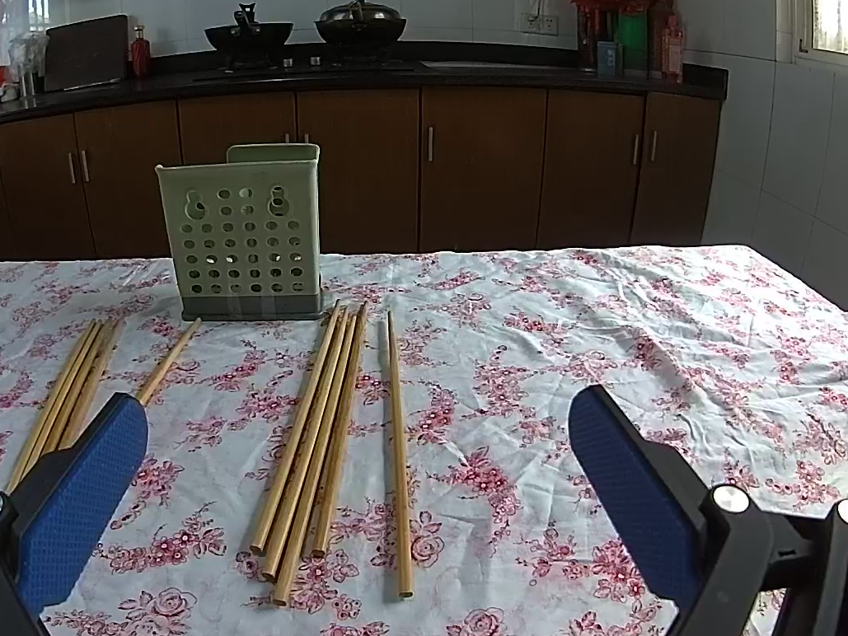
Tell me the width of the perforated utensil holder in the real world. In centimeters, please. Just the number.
12.7
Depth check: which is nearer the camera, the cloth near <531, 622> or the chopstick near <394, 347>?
cloth
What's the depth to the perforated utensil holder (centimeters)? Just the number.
40.3
